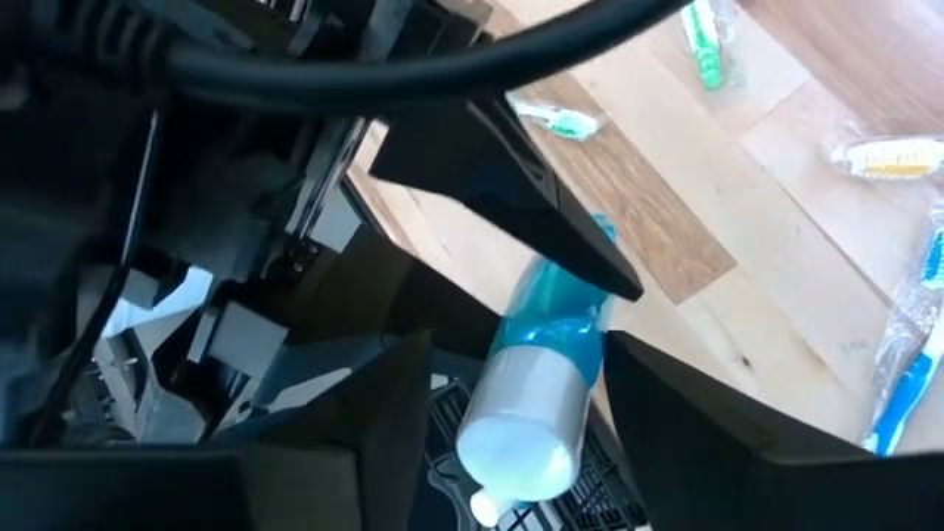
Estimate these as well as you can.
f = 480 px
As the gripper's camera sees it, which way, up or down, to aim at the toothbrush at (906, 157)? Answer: up
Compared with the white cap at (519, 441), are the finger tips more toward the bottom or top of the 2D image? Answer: top
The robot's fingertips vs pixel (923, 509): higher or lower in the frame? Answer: higher
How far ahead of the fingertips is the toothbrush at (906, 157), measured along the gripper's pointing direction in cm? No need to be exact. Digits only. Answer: 12
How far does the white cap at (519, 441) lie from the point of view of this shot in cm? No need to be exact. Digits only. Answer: 9
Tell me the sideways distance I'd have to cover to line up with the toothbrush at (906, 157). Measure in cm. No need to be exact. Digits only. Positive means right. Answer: 18
